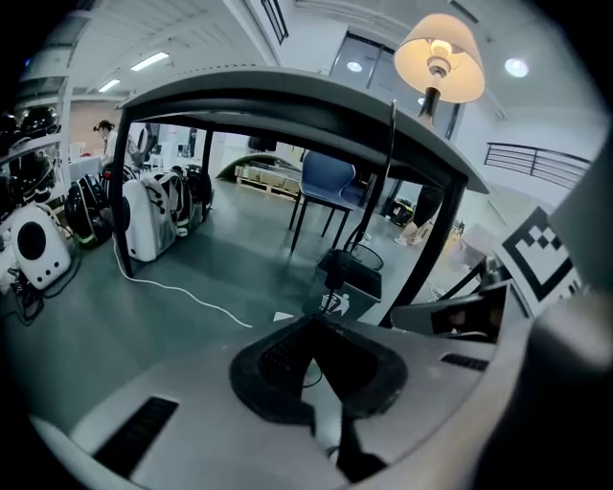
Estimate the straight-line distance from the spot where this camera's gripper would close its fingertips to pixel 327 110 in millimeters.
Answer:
283

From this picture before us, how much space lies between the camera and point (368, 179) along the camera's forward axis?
325.5cm

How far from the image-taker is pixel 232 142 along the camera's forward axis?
239.1 centimetres

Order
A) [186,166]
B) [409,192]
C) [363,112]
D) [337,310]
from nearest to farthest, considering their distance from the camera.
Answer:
[363,112] < [337,310] < [186,166] < [409,192]

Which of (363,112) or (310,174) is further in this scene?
(310,174)

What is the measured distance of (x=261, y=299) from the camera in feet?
2.072

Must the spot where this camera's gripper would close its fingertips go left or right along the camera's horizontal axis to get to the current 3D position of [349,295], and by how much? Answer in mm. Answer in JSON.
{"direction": "right", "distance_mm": 131}

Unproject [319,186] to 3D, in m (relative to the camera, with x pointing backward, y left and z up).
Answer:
(-1.165, -0.085, 0.482)

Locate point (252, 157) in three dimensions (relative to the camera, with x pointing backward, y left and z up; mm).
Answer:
(-1920, 857, 1302)

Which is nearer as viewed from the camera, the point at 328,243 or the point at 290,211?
the point at 328,243

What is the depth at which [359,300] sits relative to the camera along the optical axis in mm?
471

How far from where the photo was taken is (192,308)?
471 millimetres

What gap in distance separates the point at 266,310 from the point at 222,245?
1.742 feet

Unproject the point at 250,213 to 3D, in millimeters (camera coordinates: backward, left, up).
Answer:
(-1345, 573, 291)

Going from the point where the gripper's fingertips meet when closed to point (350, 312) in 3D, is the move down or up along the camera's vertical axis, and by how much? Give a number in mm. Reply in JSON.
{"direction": "down", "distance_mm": 211}

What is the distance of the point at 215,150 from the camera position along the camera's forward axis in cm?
249.6

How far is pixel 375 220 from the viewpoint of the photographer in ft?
9.609

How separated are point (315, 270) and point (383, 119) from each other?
1.479 feet

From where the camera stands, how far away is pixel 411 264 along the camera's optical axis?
154.5 cm

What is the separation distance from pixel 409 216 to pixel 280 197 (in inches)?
126.72

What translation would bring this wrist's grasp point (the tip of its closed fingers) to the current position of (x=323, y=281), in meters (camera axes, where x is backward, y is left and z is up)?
(-0.398, -0.042, -0.084)

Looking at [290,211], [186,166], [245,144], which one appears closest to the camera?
[186,166]

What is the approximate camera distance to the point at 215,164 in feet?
8.435

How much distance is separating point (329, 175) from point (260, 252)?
0.816 metres

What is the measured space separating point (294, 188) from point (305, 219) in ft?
2.500

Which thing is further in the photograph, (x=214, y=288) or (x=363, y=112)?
(x=214, y=288)

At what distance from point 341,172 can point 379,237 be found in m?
1.241
